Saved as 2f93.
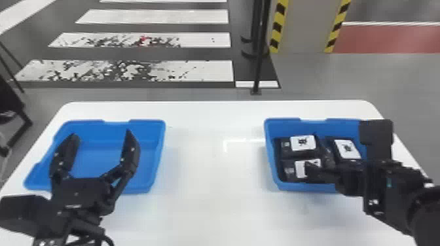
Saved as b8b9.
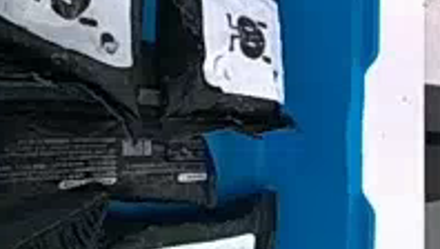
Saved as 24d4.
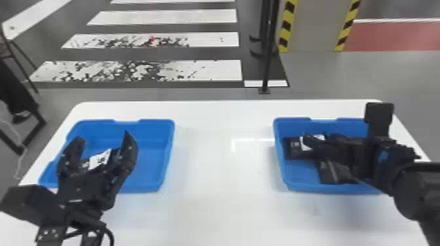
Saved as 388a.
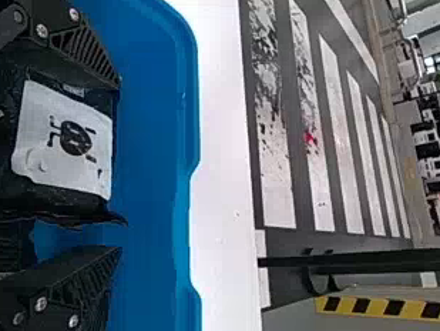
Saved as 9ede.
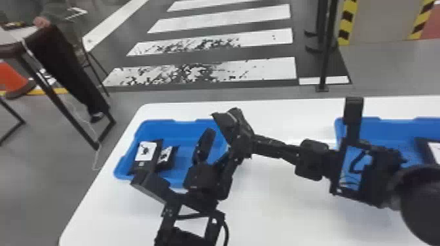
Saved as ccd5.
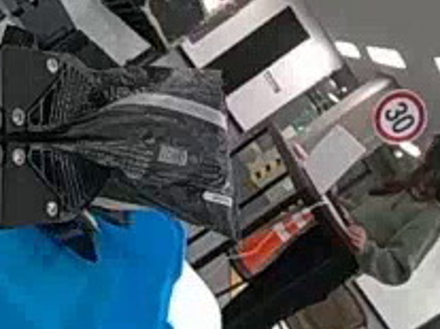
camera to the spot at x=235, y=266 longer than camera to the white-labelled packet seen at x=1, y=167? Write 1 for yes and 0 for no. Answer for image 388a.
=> 1
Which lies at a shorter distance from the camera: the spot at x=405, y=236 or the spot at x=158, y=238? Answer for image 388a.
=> The spot at x=158, y=238.
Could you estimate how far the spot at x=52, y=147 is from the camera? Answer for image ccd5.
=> Roughly 16.8 centimetres.
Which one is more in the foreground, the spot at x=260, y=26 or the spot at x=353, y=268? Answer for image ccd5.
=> The spot at x=353, y=268.
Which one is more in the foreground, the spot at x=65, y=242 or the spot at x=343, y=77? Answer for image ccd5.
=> The spot at x=65, y=242.
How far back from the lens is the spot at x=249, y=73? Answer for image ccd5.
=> Roughly 724.5 centimetres.
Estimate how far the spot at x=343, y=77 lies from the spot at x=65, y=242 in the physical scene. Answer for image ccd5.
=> Roughly 708.5 centimetres.
